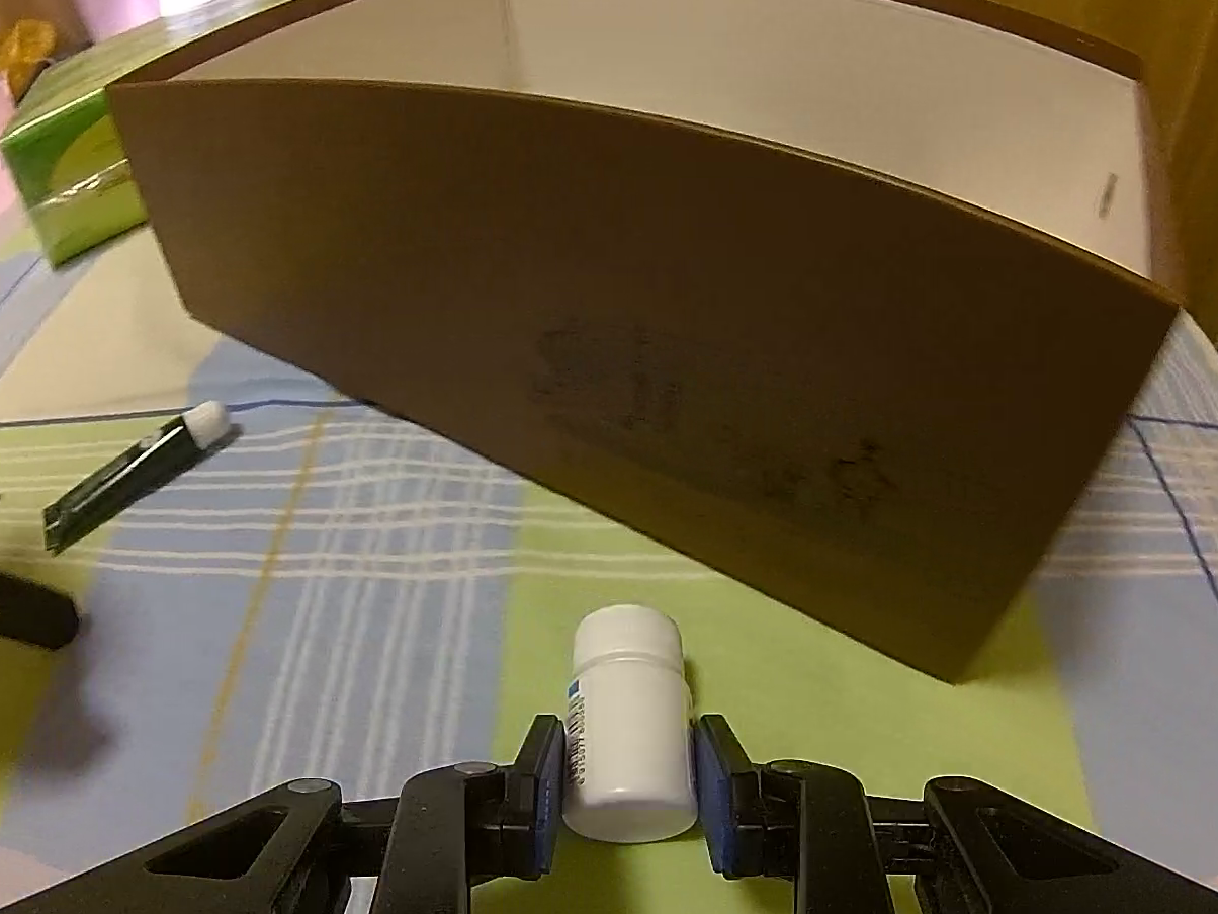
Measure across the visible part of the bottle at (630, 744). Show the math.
Real span ≈ 4.6 cm
Endpoints: (630, 604), (630, 843)
Span in pixels = 843 - 604 = 239 px
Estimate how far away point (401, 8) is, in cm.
29.6
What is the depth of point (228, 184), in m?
0.20
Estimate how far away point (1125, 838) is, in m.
0.15
